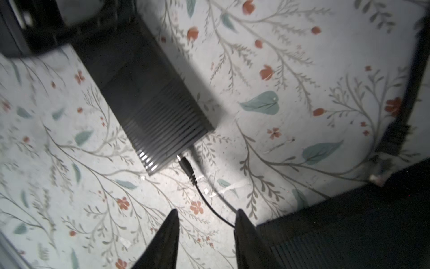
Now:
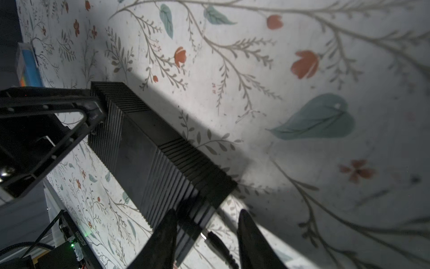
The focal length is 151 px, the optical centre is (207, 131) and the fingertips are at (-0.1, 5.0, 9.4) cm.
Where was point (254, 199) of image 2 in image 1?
[217, 145]
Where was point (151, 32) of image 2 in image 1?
[172, 3]
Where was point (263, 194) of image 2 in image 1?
[224, 142]
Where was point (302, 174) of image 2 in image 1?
[249, 132]
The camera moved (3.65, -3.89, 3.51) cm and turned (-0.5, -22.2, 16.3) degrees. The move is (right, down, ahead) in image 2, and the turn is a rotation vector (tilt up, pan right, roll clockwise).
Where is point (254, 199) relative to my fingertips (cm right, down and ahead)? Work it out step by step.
Match in image 1: (217, 145)
Lens distortion: small
Corrected for the turn = (217, 145) rotated by (0.5, 22.2, -16.3) degrees = (284, 132)
Shift in y = 132 − 199 = -67 px
Pixels from centre = 132 − 131 = 1 px
Depth = (focal length × move down − pixels from centre × move ahead) ÷ shift = (151 × (-3.89) − 1 × 3.51) ÷ (-67) = (-587.39 − 3.51) ÷ (-67) = -590.9 ÷ (-67) = 8.8 cm
Right of the camera ≈ 2.7 cm
Down from the camera ≈ 3.7 cm
Offset = (right, down, depth) − fingertips = (2.7, 3.7, 8.8) − (-0.1, 5.0, 9.4) = (2.8, -1.3, -0.6) cm
Between the fingers? maybe
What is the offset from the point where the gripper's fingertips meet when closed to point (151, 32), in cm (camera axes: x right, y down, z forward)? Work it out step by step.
Match in image 1: (172, 3)
Lens distortion: small
Corrected for the turn = (172, 3) rotated by (0.5, 22.2, -16.3) degrees = (197, 14)
Shift in x = 197 − 151 = 46 px
Pixels from centre = 197 − 207 = -10 px
Depth = (focal length × move right − pixels from centre × move ahead) ÷ shift = (151 × 3.65 − (-10) × 3.51) ÷ 46 = (551.15 − (-35.1)) ÷ 46 = 586.25 ÷ 46 = 12.7 cm
Right of the camera ≈ -4.7 cm
Down from the camera ≈ -7.7 cm
Offset = (right, down, depth) − fingertips = (-4.7, -7.7, 12.7) − (-0.1, 5.0, 9.4) = (-4.6, -12.7, 3.3) cm
Between the fingers? no
